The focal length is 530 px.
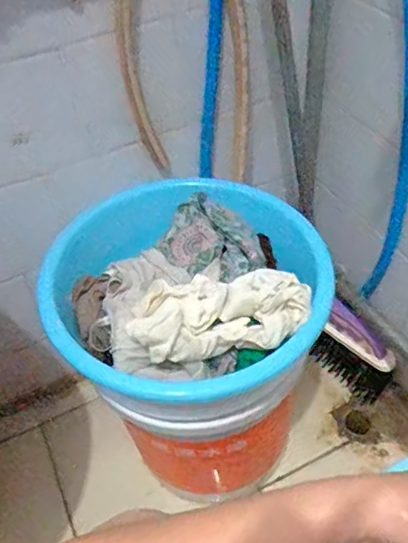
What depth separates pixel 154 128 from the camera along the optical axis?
0.785m

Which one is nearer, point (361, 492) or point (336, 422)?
point (361, 492)

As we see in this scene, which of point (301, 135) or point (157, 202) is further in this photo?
point (301, 135)

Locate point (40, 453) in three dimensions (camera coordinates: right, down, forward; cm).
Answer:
(-30.3, 33.9, 96.9)

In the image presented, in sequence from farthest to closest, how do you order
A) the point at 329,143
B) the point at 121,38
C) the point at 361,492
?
1. the point at 329,143
2. the point at 121,38
3. the point at 361,492

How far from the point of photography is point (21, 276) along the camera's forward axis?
85.4 centimetres

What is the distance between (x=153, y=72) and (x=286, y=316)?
1.268ft

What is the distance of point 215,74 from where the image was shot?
77.0cm

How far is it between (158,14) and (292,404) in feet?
2.127

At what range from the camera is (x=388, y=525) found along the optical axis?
0.308 metres

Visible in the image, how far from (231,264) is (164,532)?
1.183 feet

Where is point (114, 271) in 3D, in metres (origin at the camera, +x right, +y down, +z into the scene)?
(-0.109, 0.001, 0.654)

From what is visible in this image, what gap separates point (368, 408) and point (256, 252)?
0.478 m

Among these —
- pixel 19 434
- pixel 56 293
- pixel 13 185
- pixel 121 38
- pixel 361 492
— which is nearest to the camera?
pixel 361 492

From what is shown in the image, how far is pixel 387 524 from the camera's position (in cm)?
30.7

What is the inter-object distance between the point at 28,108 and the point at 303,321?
1.467 ft

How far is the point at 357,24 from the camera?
74.8 cm

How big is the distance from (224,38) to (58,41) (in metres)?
0.216

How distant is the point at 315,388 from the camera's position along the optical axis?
96.0cm

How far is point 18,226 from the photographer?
0.811 metres

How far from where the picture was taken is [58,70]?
70.2 centimetres

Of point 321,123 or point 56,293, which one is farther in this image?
point 321,123

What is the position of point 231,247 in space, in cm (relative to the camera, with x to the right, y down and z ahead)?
(3.3, -2.7, 64.3)
